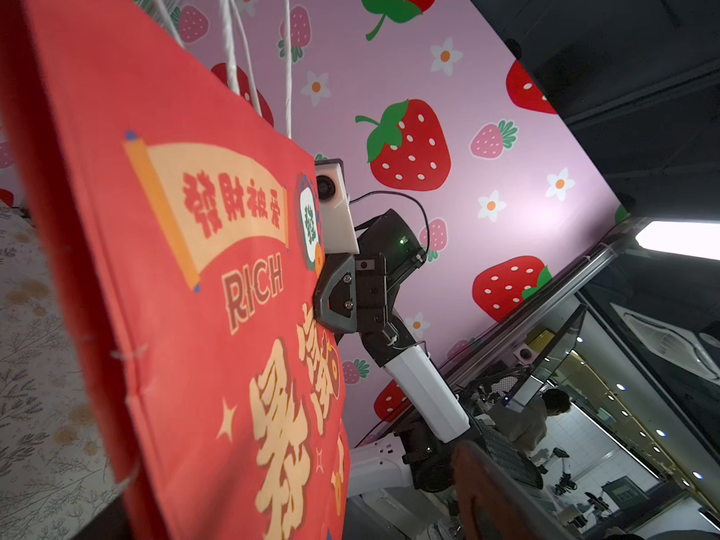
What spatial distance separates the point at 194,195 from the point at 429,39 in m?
0.675

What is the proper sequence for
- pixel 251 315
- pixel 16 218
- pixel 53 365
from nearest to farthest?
1. pixel 251 315
2. pixel 53 365
3. pixel 16 218

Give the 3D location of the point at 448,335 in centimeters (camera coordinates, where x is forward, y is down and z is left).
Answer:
(72.1, 14.4, -20.3)

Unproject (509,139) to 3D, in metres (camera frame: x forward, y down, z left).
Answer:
(0.628, -0.238, -0.289)

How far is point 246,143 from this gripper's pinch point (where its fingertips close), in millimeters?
97

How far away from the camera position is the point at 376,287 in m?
0.278

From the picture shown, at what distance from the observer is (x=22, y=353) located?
423 millimetres

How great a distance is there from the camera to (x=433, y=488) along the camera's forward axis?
454 millimetres

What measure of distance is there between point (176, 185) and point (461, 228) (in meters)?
0.660

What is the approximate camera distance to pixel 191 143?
0.066m

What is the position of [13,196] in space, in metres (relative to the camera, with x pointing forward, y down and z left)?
(0.601, -0.153, 0.762)

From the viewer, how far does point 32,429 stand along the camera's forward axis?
37.1 cm

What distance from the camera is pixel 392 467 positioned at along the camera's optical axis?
456 millimetres

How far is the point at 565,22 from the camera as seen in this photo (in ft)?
7.076

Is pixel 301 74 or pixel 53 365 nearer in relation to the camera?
pixel 53 365

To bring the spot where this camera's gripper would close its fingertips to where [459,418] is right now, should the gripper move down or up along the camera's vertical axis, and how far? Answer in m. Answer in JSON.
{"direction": "down", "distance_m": 0.143}

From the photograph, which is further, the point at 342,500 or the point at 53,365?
the point at 53,365

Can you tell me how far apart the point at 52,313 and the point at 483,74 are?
90.4 centimetres

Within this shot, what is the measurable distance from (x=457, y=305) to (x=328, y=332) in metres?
0.525

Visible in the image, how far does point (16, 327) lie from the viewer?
0.443 metres

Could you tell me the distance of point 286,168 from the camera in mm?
147

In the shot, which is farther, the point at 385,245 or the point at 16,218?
the point at 16,218

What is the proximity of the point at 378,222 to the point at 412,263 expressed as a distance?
6.5 centimetres

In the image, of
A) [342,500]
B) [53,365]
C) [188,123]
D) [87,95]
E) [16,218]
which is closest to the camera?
[87,95]

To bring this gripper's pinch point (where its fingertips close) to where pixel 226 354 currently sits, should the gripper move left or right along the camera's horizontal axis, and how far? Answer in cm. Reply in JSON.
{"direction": "left", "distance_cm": 2.7}

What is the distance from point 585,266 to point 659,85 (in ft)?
5.833

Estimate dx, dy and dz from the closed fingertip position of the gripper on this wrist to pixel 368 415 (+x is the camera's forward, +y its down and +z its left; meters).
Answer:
(0.666, 0.293, -0.028)
